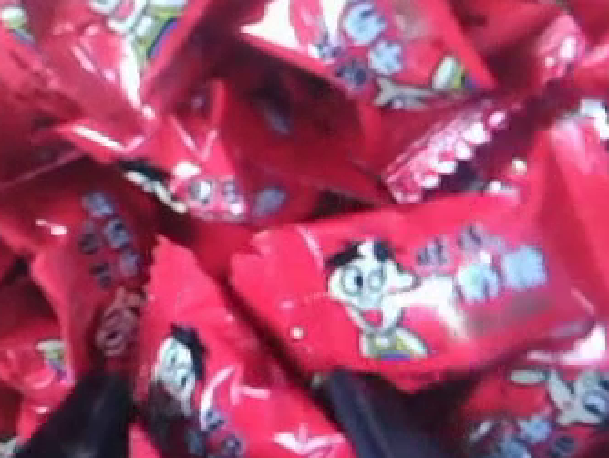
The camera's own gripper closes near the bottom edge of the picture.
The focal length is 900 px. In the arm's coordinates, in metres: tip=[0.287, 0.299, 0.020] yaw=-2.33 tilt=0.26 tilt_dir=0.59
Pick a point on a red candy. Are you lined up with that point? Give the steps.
Red candy: pixel (241, 433)
Where the gripper would land: (228, 434)
Error right in the picture ~ 0.002 m
Error up in the picture ~ 0.003 m
Picture right, in the arm's axes = (cos(yaw), sin(yaw)) = (cos(-2.33), sin(-2.33)) = (-0.688, -0.725)
Picture up, in the arm's axes = (-sin(yaw), cos(yaw)) = (0.725, -0.688)
Move = error right * picture right + error up * picture up = 0.002 * (-0.688, -0.725) + 0.003 * (0.725, -0.688) = (0.001, -0.004) m
Goal = tip + move = (0.287, 0.299) + (0.001, -0.004) = (0.288, 0.295) m
Distance to move = sqrt(0.001**2 + (-0.004)**2) = 0.004 m
Lined up (within 0.02 m)? 0.004 < 0.02, so yes
